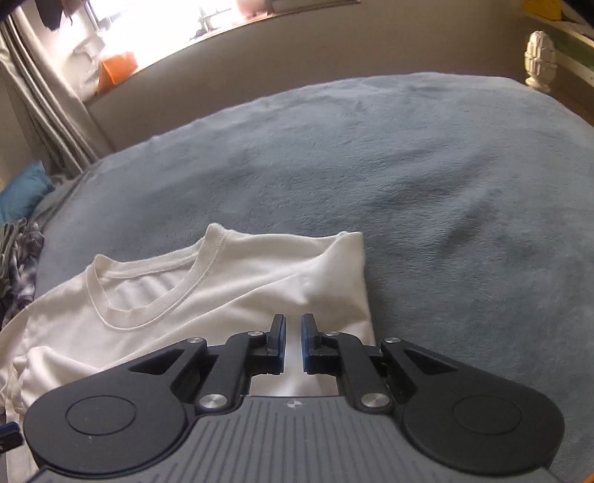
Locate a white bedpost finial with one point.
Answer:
(540,60)

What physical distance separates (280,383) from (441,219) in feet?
0.57

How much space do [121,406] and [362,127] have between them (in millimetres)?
346

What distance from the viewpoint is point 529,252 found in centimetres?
16.2

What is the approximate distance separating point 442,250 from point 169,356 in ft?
0.62

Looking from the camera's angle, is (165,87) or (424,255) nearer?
(424,255)

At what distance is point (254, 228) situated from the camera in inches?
10.04

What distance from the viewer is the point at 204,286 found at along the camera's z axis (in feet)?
0.72

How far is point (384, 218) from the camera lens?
0.724 feet

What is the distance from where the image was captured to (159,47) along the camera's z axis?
115.6 centimetres

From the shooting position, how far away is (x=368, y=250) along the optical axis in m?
0.21

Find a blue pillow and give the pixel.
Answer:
(22,193)

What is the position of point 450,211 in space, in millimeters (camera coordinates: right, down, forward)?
(130, -39, 206)

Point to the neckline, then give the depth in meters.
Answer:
(149, 297), 0.235 meters

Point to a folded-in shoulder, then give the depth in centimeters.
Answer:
(349,260), 17.3 centimeters

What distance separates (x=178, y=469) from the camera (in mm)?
35

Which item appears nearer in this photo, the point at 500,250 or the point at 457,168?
the point at 500,250

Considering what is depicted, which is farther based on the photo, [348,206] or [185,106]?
[185,106]

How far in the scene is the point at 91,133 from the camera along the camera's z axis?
1.01 meters

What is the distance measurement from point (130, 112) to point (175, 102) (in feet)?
0.83

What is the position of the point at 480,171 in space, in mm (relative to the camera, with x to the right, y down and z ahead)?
(182, -85, 221)
